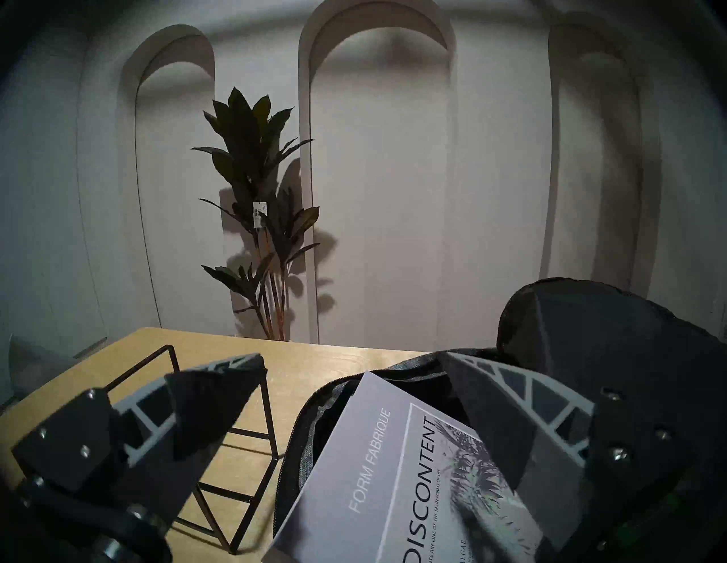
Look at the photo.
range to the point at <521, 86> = 118.4 centimetres.
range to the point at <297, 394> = 40.6 centimetres.
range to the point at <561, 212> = 148.6 centimetres.
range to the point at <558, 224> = 150.4 centimetres.
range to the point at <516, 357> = 25.0 centimetres.
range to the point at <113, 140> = 145.2 centimetres.
